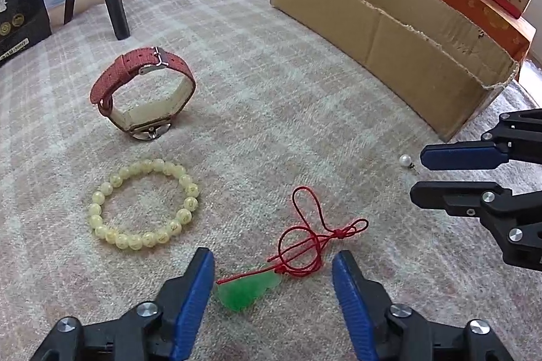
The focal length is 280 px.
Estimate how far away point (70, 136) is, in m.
0.156
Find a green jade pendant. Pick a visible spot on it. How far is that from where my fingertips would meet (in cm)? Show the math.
Where the fingertips would meet: at (269, 257), depth ≈ 13.1 cm
Green jade pendant: at (246, 291), depth ≈ 12.2 cm
Ahead = object depth - fingertip depth = 12.2 - 13.1 = -0.9 cm
Right of the fingertips ≈ -1.1 cm
Down from the fingertips ≈ 1.4 cm
Distance = √(ahead² + right² + down²) = √((-0.9)² + (-1.1)² + 1.4²) = 2.0 cm
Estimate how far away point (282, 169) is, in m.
0.160
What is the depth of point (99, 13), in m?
0.253
